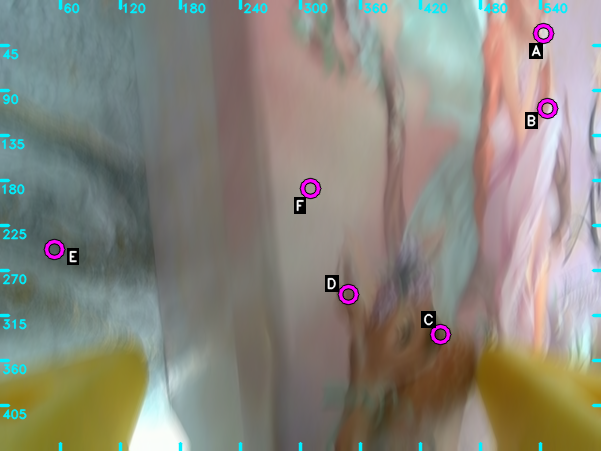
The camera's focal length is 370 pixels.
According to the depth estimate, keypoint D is 68 millimeters from the camera.
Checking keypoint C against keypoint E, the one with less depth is keypoint C.
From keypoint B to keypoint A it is 20 millimeters.
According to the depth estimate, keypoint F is 64 millimeters from the camera.
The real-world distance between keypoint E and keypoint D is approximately 92 millimeters.
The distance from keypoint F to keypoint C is 48 millimeters.
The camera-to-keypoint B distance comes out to 104 millimeters.
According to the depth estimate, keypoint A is 97 millimeters from the camera.
